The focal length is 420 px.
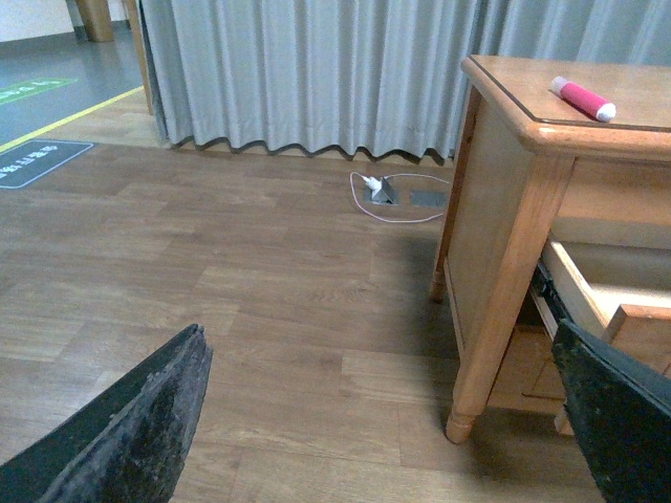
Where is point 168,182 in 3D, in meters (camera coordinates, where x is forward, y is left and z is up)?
(1.465, 0.586, 0.262)

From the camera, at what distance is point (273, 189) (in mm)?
1463

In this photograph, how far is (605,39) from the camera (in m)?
1.349

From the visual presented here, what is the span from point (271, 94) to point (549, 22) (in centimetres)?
98.6

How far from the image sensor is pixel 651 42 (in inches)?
52.92

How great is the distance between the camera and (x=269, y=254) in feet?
3.684

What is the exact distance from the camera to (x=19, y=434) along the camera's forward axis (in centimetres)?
66.9

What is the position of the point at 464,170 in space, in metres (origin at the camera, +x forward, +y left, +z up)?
(0.757, -0.236, 0.158)

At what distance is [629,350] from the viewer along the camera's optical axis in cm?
30.5

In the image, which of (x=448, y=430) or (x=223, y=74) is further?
(x=223, y=74)

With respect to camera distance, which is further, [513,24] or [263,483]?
[513,24]

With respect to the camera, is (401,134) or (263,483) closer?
(263,483)

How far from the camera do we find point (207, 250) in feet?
3.689

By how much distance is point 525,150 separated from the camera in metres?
0.407

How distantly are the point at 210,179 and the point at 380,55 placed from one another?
76.5cm

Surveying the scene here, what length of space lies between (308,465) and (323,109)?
53.04 inches

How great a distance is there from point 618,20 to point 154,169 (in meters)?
1.653

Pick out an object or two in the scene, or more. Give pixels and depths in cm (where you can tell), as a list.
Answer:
- desk leg [493,315]: 49.9 cm
- pink marker [584,100]: 39.2 cm
- cord [370,181]
